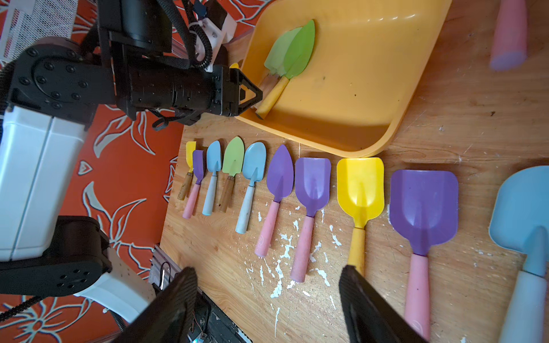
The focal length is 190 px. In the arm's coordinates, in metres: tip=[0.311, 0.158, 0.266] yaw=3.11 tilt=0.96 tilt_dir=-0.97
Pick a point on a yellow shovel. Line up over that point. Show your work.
Yellow shovel: at (361, 199)
Spot straight below the gripper: (382, 241)
Offset right in the picture ≈ -0.021 m
Offset up in the picture ≈ 0.058 m
Picture right, in the arm's axes = (cos(yaw), sin(yaw)) = (cos(3.11), sin(3.11)) = (-1.000, 0.032)
Picture up, in the arm's axes = (-sin(yaw), cos(yaw)) = (-0.032, -1.000)
Move = offset right × picture right + offset up × picture up = -0.021 × (-1.000, 0.032) + 0.058 × (-0.032, -1.000) = (0.019, -0.059) m
New position = tip + move = (0.311, 0.158) + (0.019, -0.059) = (0.330, 0.099) m
Length of the move = √(0.019² + (-0.059)²) = 0.062 m
Lined up to begin with (within 0.02 m)? 0.062 ≥ 0.02, so no
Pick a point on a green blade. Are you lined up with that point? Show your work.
Green blade: at (300, 49)
Spot straight below the gripper: (382, 241)
Offset right in the picture ≈ -0.106 m
Offset up in the picture ≈ 0.363 m
Picture right, in the arm's axes = (cos(yaw), sin(yaw)) = (cos(3.11), sin(3.11)) = (-1.000, 0.032)
Picture up, in the arm's axes = (-sin(yaw), cos(yaw)) = (-0.032, -1.000)
Move = offset right × picture right + offset up × picture up = -0.106 × (-1.000, 0.032) + 0.363 × (-0.032, -1.000) = (0.094, -0.366) m
New position = tip + move = (0.311, 0.158) + (0.094, -0.366) = (0.405, -0.208) m
Length of the move = √(0.094² + (-0.366)²) = 0.378 m
Lined up (within 0.02 m)? 0.378 ≥ 0.02, so no
